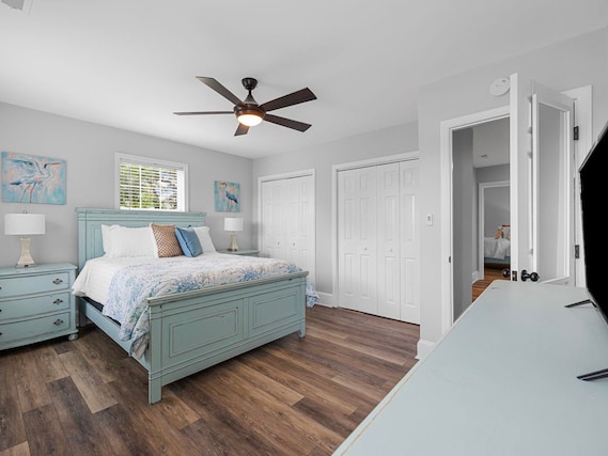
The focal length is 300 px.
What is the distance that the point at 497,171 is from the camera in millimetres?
7126

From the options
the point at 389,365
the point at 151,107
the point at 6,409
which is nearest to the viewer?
the point at 6,409

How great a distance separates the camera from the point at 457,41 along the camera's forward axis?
2128 millimetres

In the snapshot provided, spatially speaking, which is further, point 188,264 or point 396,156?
point 396,156

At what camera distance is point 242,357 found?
2704mm

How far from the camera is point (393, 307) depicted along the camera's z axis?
389 cm

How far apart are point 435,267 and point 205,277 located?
78.2 inches

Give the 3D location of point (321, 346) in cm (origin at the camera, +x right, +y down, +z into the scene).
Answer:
(16, 119, 297)

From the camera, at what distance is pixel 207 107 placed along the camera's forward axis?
3124 mm

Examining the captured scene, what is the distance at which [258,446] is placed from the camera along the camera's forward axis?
162 cm

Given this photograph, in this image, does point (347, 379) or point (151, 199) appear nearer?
point (347, 379)

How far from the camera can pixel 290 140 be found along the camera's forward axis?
437cm

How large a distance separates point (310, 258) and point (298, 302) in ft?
5.40

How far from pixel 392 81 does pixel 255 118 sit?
1.29 meters

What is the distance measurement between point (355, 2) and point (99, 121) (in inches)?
129

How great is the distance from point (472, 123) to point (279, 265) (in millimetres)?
2113

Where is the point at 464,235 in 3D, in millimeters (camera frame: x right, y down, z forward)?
(1794, 84, 3427)

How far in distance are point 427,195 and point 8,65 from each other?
12.0ft

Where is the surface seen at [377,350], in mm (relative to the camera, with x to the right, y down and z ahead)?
(703, 1186, 2896)

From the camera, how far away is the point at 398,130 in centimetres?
383

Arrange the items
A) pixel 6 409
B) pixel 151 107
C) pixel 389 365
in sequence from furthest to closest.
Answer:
1. pixel 151 107
2. pixel 389 365
3. pixel 6 409

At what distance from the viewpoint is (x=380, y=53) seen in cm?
226
